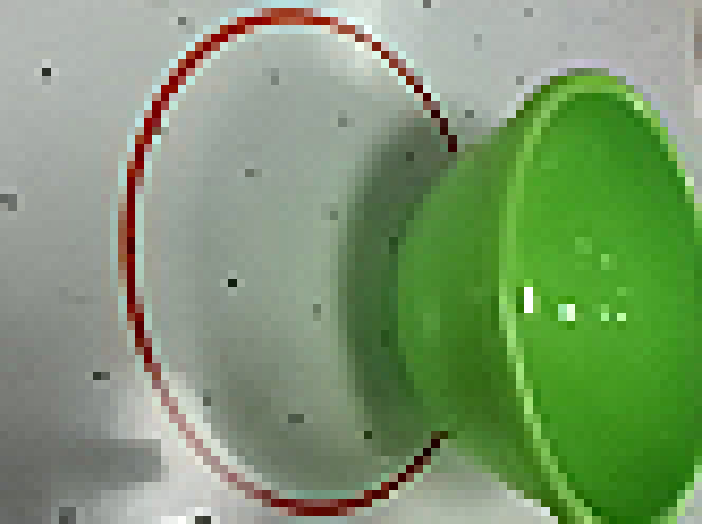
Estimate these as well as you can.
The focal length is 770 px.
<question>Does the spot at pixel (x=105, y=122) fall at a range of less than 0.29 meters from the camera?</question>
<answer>yes</answer>
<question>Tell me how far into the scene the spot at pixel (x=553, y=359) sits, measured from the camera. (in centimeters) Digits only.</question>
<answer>22.0</answer>
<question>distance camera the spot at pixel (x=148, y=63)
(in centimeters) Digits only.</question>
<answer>15.5</answer>
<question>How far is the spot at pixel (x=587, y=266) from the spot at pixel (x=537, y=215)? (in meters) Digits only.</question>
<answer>0.023</answer>
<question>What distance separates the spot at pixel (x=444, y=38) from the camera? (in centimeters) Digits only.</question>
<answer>22.9</answer>
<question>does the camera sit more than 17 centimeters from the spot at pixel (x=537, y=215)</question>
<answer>yes</answer>
